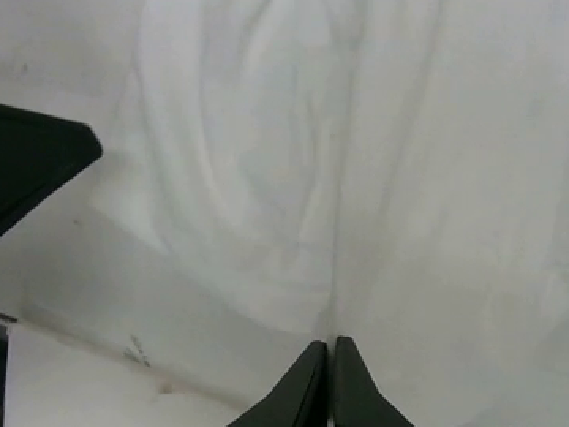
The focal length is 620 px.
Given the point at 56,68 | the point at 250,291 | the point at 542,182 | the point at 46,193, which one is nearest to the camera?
the point at 542,182

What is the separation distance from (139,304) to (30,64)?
119 millimetres

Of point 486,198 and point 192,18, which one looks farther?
point 192,18

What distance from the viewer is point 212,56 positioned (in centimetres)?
25.3

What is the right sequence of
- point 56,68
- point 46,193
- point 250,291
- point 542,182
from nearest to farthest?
point 542,182, point 46,193, point 250,291, point 56,68

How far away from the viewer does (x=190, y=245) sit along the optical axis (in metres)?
0.260

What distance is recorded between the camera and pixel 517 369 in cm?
20.0

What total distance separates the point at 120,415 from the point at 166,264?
0.072m

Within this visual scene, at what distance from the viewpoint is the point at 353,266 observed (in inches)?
8.95

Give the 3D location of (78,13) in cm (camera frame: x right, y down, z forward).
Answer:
(-8.7, -8.4, 28.3)

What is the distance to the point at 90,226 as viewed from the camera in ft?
0.934

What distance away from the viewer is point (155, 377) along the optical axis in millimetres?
268

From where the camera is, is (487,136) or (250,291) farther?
(250,291)

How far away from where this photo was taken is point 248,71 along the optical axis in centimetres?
24.5

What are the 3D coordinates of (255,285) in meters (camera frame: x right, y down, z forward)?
(-0.011, 0.029, 0.247)

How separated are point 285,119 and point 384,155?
4.2 centimetres

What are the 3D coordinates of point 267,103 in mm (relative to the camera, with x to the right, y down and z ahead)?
(-6, -41, 242)

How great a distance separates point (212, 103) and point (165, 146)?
0.028m

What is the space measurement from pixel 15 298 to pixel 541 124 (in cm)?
24.9

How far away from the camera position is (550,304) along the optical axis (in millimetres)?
195

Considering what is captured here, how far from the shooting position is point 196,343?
26.1cm

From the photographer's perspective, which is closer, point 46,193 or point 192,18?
point 46,193

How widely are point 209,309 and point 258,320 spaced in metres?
0.023
